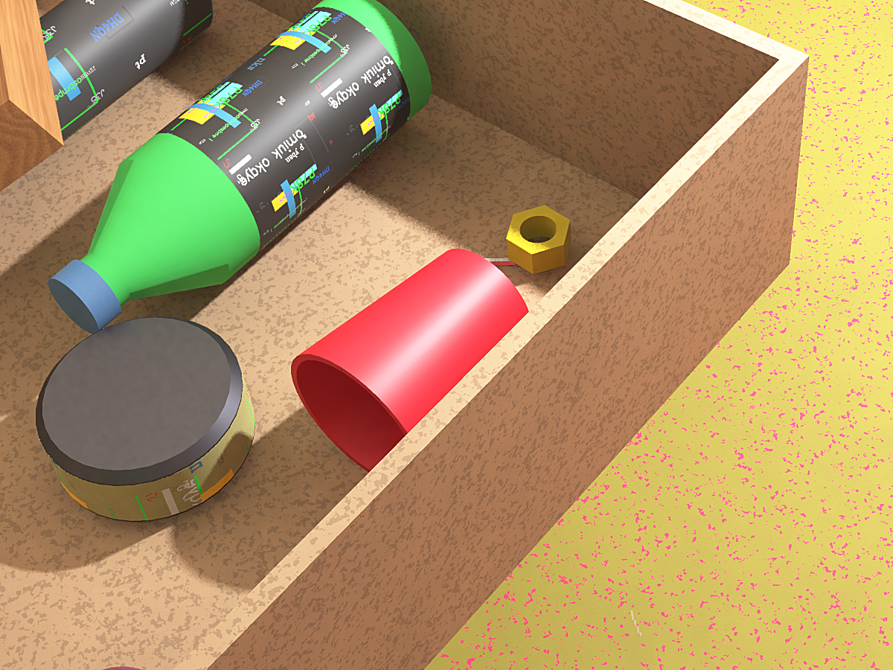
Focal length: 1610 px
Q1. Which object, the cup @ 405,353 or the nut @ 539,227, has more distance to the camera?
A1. nut

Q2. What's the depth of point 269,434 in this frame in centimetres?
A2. 67.4

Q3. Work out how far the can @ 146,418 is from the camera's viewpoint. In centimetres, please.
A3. 64.1

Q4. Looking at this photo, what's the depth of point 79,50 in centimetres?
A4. 77.2

